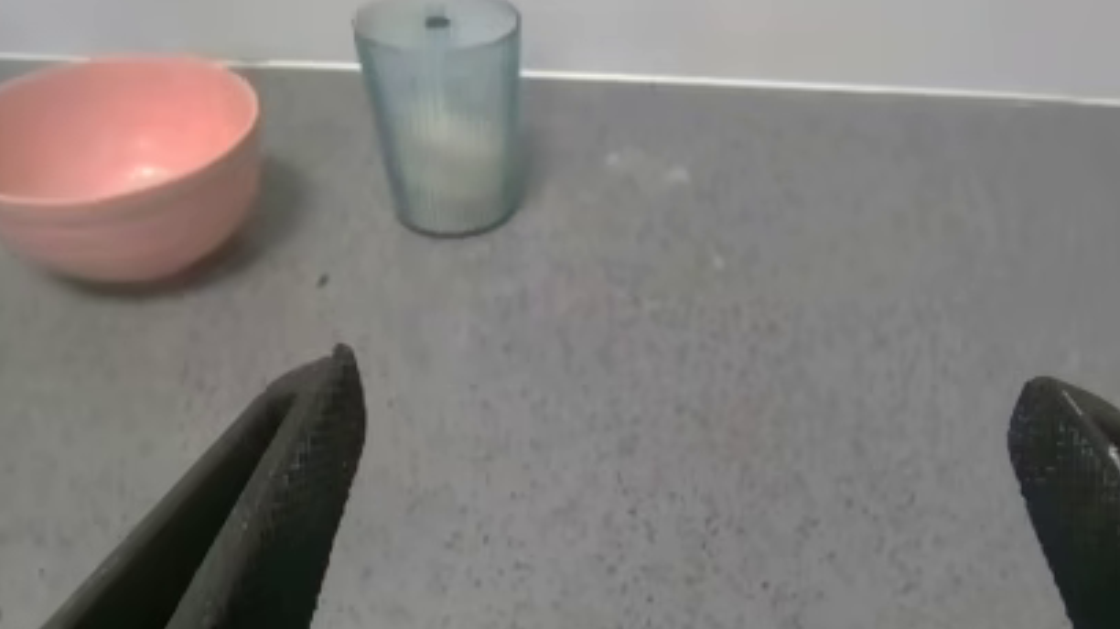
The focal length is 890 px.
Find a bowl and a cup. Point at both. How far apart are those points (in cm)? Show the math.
Bowl: pixel (100, 166), depth ≈ 48.5 cm
Cup: pixel (440, 111), depth ≈ 44.4 cm
Gap across the image ≈ 19.6 cm
Depth gap = 48.5 - 44.4 = 4.1 cm
Distance = sqrt(gap across the image^2 + depth gap^2) = sqrt(19.6^2 + 4.1^2) = 20.0 cm
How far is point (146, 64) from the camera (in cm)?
47.9
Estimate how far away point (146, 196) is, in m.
0.395
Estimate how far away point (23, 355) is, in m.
0.422
